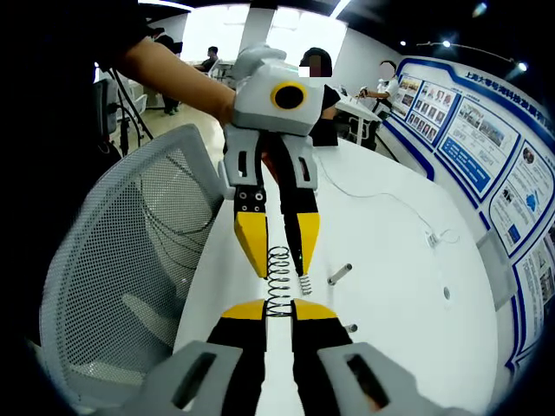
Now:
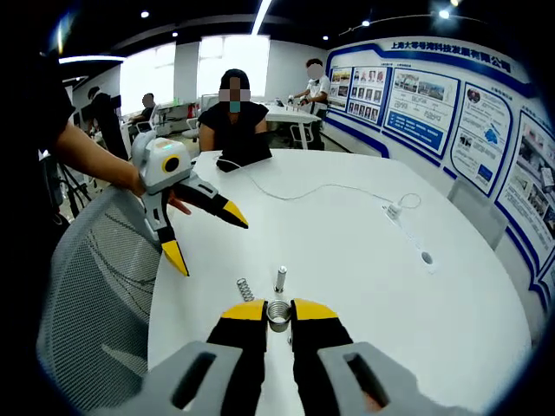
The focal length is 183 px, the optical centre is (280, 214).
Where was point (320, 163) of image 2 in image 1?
[380, 168]
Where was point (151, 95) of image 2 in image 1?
[215, 49]
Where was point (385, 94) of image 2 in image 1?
[447, 119]
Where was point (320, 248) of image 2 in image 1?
[371, 253]
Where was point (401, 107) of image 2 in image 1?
[459, 137]
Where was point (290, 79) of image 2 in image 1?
[360, 71]
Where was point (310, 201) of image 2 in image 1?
[369, 204]
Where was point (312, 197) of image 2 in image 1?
[371, 200]
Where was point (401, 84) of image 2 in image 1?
[466, 115]
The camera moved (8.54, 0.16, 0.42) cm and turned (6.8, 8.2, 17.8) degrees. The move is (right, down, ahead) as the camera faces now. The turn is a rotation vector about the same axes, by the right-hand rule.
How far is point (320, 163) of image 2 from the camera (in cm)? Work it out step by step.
Same point in image 1: (380, 168)
Lens distortion: too large to triangulate
Depth by eye ≈ 72.5 cm
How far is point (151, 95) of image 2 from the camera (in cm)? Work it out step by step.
Same point in image 1: (215, 49)
Lens distortion: too large to triangulate
Depth by eye ≈ 237.6 cm
